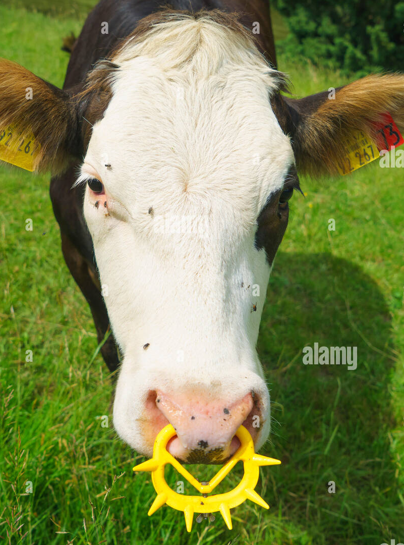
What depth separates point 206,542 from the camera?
7.55 feet

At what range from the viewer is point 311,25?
1467 cm

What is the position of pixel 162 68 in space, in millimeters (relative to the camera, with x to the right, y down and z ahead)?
(-155, -801, 1982)

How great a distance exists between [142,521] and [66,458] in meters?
0.46

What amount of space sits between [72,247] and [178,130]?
1.44 metres

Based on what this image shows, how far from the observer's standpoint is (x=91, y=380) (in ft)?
10.1

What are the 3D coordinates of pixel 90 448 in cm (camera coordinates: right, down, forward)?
(-55, 85, 252)

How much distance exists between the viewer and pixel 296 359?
3.79m

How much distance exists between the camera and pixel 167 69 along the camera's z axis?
6.49ft

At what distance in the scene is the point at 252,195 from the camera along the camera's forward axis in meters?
1.75

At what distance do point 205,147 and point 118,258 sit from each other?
0.50 meters

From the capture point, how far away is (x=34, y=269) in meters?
3.92

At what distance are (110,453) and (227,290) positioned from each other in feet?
4.44

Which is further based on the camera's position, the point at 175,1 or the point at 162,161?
the point at 175,1

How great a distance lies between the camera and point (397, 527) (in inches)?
115

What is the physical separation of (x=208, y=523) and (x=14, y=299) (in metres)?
2.06

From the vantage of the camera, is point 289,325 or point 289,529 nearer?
point 289,529

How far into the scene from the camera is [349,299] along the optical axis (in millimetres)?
4429

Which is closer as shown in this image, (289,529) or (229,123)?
(229,123)

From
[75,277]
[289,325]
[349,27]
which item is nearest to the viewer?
[75,277]

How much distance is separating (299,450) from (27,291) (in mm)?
2179

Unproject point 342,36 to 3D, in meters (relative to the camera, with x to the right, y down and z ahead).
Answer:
(3.91, -6.57, 14.14)

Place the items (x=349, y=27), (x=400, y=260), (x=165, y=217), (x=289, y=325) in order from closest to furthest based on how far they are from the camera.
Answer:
(x=165, y=217), (x=289, y=325), (x=400, y=260), (x=349, y=27)
